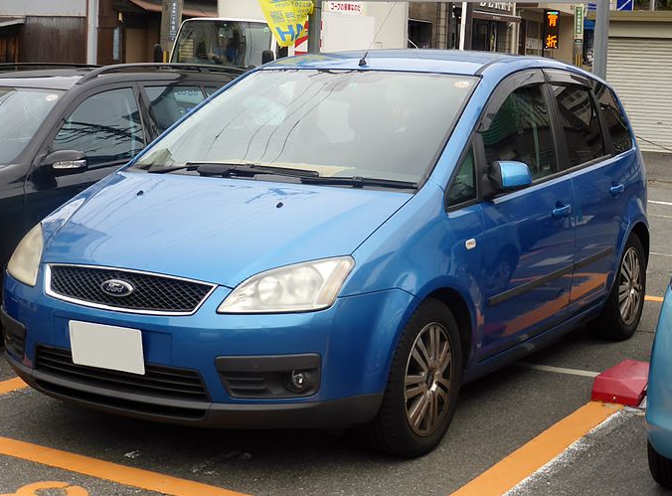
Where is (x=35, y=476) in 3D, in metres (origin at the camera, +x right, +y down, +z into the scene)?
(-1.15, 0.87, 4.35)

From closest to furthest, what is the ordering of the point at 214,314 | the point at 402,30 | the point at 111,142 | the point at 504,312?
the point at 214,314 → the point at 504,312 → the point at 111,142 → the point at 402,30

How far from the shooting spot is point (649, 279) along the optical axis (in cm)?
903

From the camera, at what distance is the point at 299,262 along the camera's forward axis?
166 inches

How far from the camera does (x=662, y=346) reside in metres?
3.82

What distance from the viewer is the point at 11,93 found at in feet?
22.9

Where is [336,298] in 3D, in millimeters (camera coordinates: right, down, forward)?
(2, 185, 4153)

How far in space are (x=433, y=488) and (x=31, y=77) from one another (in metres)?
4.21

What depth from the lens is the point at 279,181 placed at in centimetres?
494

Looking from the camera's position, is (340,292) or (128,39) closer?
(340,292)

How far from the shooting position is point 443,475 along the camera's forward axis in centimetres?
448

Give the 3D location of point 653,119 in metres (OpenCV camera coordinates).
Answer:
(7.01, -2.83, 25.01)

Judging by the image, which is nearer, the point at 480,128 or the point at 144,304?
the point at 144,304

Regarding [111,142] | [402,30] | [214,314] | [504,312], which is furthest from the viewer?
[402,30]

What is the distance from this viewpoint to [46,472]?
440cm

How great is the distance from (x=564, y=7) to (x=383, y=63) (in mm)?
45465

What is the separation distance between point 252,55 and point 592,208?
1234 centimetres

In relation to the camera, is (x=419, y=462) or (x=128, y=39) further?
(x=128, y=39)

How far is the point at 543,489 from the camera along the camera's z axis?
4.33m

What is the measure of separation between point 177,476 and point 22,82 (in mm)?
3582

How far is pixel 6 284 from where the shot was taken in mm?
4760

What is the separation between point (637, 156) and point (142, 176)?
3.25 metres

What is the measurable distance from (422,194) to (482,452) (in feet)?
3.66
